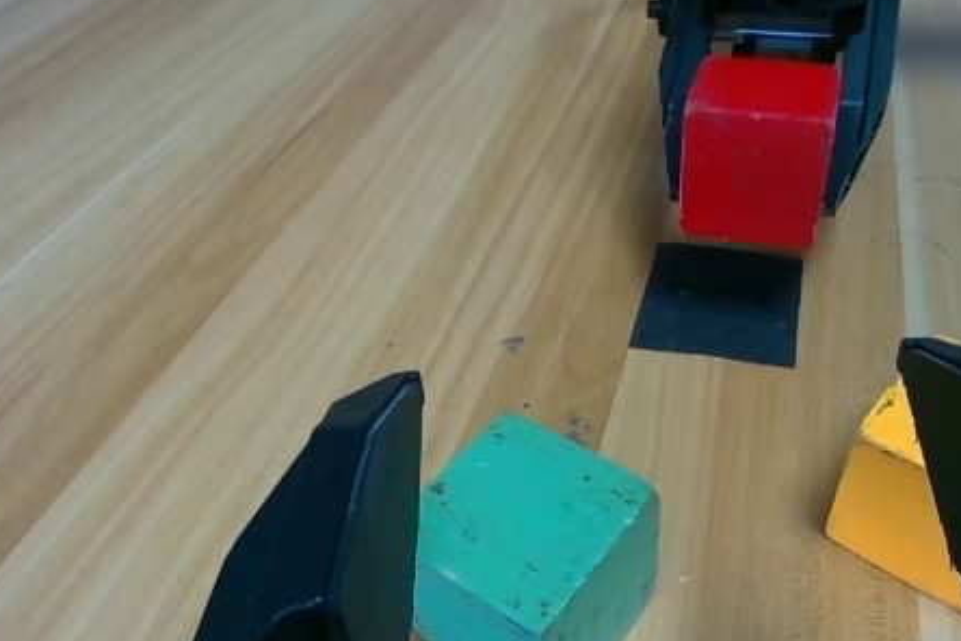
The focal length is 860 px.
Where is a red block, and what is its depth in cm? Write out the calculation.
Position in the image: (758, 113)
Edges: (743, 244), (767, 59)
Span in the image = sqrt((767 - 743)**2 + (244 - 59)**2) = 187 px
Physical span ~ 5.3 cm
Depth = focal length * physical span / span in the image = 860 * 5.3 / 187 = 24.4 cm
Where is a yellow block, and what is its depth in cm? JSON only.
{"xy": [884, 518], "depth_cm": 18.8}
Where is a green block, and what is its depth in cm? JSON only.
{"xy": [537, 529], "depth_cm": 16.6}
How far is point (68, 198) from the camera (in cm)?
33.7
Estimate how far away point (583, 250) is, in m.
0.296
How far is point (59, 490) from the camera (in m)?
0.225
